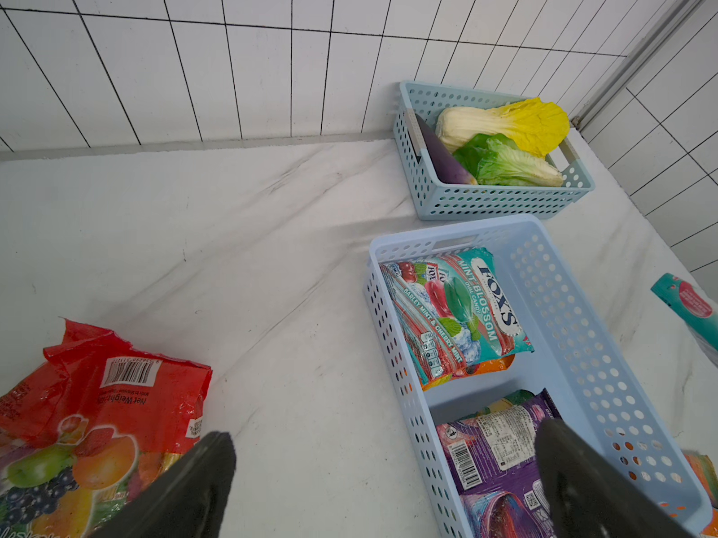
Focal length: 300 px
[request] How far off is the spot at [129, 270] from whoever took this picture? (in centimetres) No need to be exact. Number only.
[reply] 34
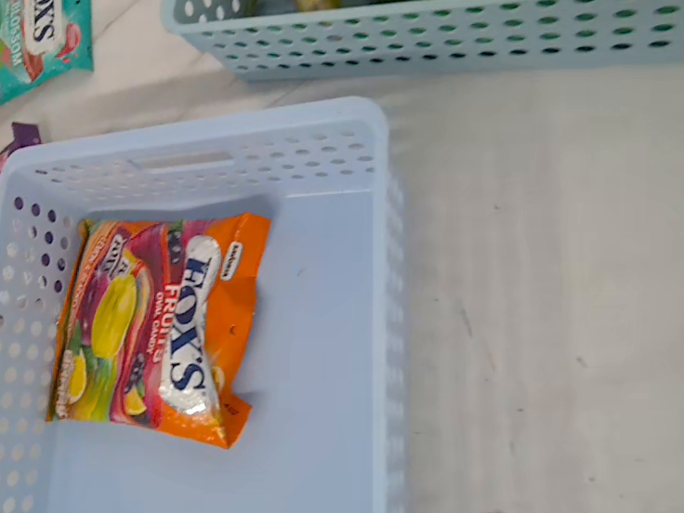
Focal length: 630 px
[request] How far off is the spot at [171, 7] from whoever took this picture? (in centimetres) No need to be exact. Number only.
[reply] 35
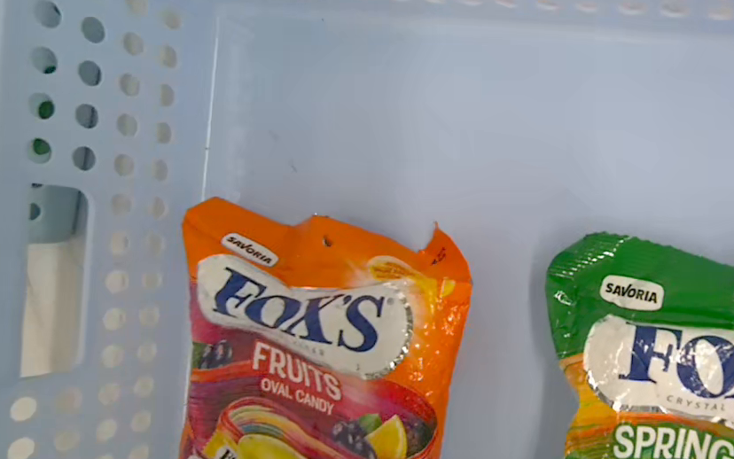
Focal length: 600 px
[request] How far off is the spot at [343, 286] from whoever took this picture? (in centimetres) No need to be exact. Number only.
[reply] 23
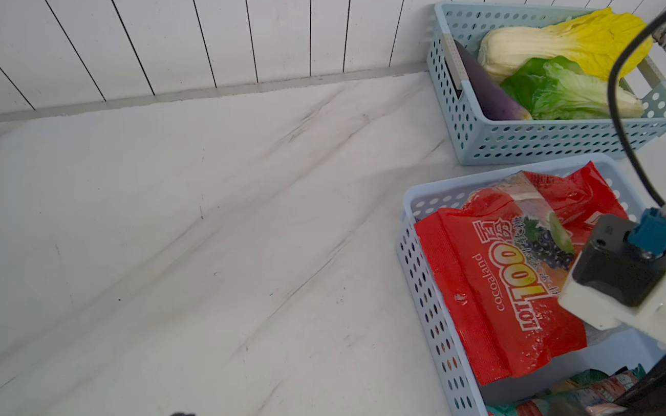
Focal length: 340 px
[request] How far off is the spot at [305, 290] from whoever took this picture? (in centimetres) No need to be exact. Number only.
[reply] 35
